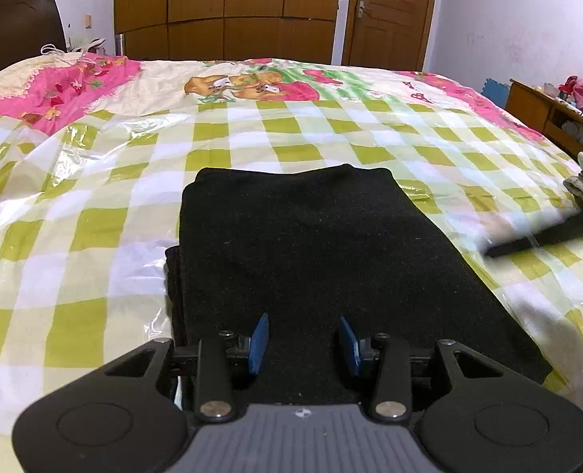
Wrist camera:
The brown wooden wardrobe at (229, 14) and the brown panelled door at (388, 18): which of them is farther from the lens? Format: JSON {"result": "brown panelled door"}
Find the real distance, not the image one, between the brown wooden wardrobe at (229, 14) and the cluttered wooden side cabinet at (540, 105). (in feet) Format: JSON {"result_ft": 7.0}
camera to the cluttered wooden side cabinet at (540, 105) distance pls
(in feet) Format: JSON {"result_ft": 3.6}
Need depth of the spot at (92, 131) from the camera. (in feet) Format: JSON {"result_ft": 1.2}
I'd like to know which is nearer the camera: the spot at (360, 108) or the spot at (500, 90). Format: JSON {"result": "spot at (360, 108)"}
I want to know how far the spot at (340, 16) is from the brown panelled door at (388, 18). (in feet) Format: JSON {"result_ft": 1.7}
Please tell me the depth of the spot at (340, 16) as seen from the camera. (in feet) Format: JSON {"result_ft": 7.4}
